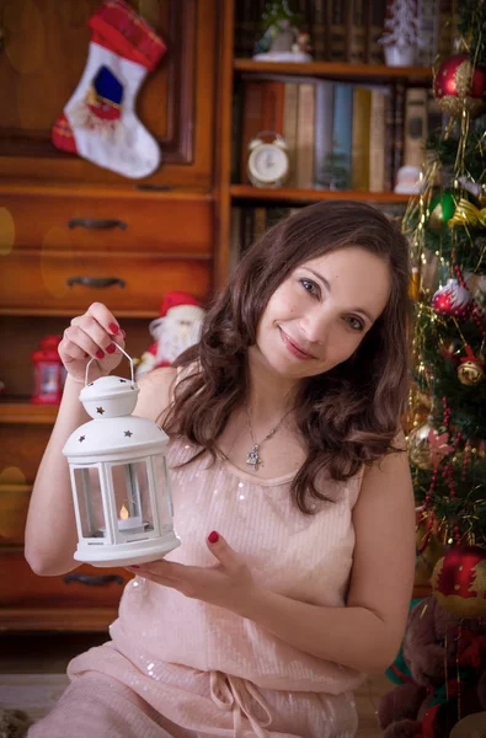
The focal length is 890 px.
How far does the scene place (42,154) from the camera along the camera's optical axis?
2639 millimetres

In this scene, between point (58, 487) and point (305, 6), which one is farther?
point (305, 6)

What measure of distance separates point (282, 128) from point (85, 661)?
1.95 metres

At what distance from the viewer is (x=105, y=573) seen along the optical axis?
8.54 feet

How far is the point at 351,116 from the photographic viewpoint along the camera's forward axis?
2.75 meters

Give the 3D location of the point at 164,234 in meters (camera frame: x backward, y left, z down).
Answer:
(-2.65, 0.23, -0.40)

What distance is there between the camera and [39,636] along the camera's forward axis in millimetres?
2799

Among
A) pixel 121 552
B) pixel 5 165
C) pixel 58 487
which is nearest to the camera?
pixel 121 552

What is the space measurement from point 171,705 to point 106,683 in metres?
0.09

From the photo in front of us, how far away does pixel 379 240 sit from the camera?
47.4 inches

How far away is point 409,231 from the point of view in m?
2.09

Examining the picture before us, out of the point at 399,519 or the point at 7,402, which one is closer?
the point at 399,519

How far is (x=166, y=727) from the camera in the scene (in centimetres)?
111

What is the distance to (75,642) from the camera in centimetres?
274

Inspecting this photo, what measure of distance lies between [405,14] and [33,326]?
1.51 meters

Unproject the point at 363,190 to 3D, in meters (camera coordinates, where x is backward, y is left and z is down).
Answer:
(-2.77, -0.38, -0.56)

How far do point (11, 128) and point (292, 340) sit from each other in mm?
1779

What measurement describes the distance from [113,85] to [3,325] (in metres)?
0.84

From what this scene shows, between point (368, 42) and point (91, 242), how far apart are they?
1.07 m

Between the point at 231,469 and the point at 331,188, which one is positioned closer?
the point at 231,469

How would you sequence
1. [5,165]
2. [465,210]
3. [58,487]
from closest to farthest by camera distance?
[58,487], [465,210], [5,165]

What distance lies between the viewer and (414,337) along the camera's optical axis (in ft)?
6.33

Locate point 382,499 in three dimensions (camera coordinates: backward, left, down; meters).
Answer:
(-1.24, -0.19, 0.18)
